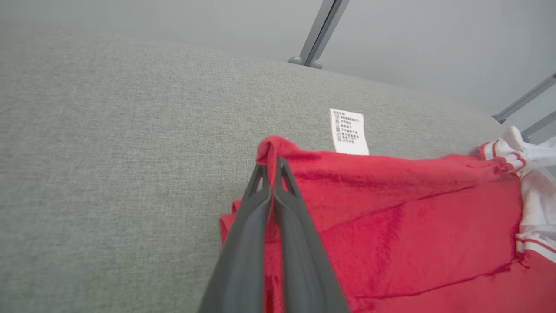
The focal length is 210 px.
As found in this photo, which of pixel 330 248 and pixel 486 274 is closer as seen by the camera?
pixel 330 248

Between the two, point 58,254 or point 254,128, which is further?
point 254,128

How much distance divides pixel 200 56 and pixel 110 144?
6.29 inches

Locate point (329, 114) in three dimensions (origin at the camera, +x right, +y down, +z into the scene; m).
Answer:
(0.063, -0.042, 0.254)

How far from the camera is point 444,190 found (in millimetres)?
221

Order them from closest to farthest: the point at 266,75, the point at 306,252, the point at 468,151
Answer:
the point at 306,252 → the point at 266,75 → the point at 468,151

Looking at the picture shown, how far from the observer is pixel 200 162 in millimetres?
162

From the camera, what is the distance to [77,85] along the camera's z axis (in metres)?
0.178

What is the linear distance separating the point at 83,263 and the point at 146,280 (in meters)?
0.034

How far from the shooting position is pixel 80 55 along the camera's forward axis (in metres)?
0.206

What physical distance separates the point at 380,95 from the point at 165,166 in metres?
0.320

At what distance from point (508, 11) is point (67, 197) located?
1.030m

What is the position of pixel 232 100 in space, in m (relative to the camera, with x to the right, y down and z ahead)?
(-0.046, -0.051, 0.219)

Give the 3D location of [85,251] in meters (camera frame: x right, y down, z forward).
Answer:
(-0.104, 0.055, 0.111)

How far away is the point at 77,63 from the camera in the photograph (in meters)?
0.196

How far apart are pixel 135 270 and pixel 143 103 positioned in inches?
5.29

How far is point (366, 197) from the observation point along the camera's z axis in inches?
6.99

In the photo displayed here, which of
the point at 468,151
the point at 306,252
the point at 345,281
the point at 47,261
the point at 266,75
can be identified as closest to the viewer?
the point at 306,252

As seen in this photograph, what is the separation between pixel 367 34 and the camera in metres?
0.602

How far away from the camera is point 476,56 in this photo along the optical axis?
27.53 inches

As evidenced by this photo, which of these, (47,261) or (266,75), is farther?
(266,75)

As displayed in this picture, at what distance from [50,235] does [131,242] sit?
4.2 cm

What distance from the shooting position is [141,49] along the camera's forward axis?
0.788 feet
